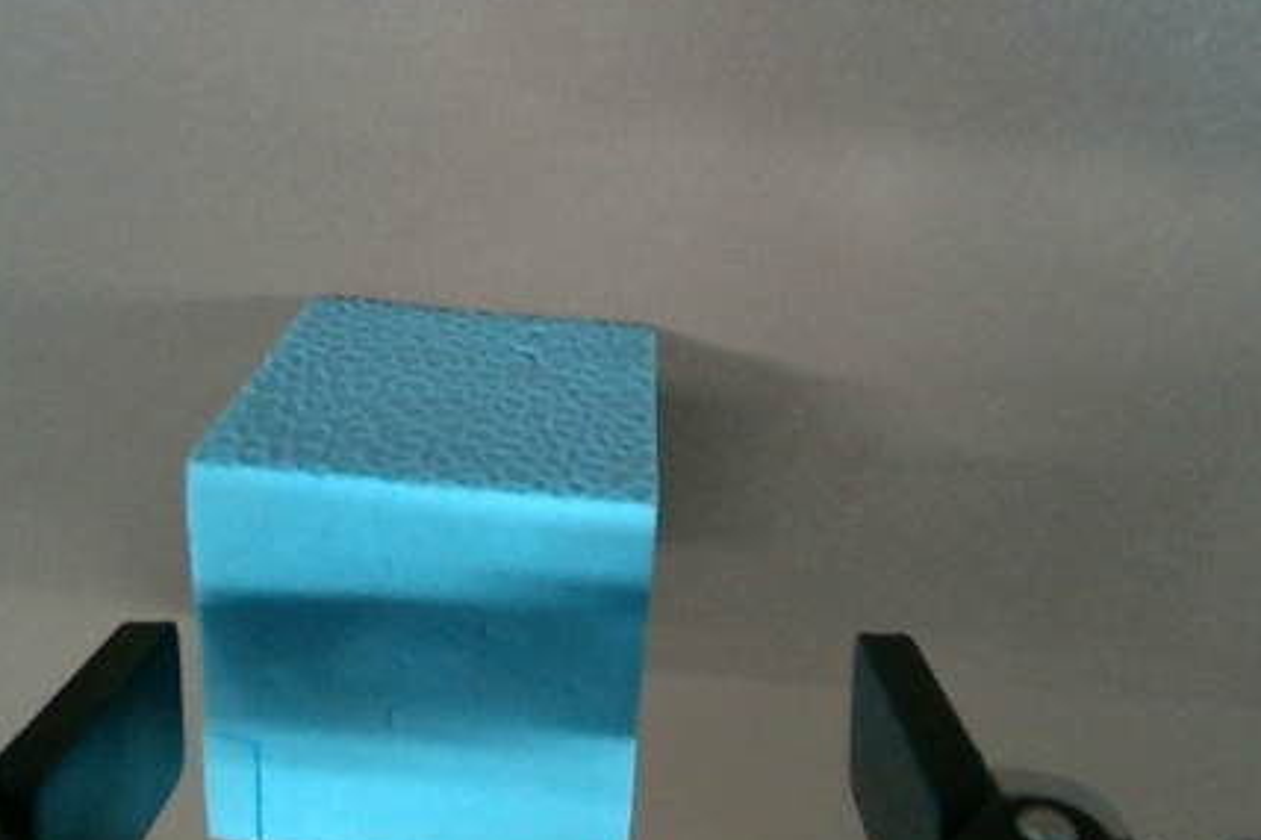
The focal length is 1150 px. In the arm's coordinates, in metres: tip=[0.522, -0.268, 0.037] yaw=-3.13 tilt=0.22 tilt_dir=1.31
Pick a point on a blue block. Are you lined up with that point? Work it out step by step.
Blue block: pixel (425, 493)
Where the gripper would land: (517, 689)
Gap right in the picture ~ -0.008 m
Gap up in the picture ~ 0.041 m
Picture right, in the arm's axes = (cos(yaw), sin(yaw)) = (cos(-3.13), sin(-3.13)) = (-1.000, -0.012)
Picture up, in the arm's axes = (-sin(yaw), cos(yaw)) = (0.012, -1.000)
Move = gap right * picture right + gap up * picture up = -0.008 * (-1.000, -0.012) + 0.041 * (0.012, -1.000) = (0.008, -0.041) m
New position = tip + move = (0.522, -0.268) + (0.008, -0.041) = (0.530, -0.309) m
Length of the move = sqrt(0.008**2 + (-0.041)**2) = 0.042 m
Lined up (within 0.02 m)? 0.042 >= 0.02, so no
